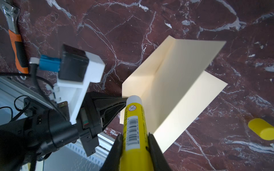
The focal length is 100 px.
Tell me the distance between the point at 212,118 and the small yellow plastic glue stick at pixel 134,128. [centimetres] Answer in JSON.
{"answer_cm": 20.2}
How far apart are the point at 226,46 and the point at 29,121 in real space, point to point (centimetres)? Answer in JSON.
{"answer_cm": 32.0}
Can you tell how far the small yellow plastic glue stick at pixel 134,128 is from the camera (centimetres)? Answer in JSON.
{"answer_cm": 8.7}
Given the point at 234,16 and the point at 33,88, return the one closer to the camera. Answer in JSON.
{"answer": "point at 234,16"}
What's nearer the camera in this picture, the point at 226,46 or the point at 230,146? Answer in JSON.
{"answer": "point at 226,46"}
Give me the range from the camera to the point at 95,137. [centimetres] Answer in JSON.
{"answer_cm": 14.4}
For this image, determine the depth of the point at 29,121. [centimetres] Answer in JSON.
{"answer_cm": 13.4}
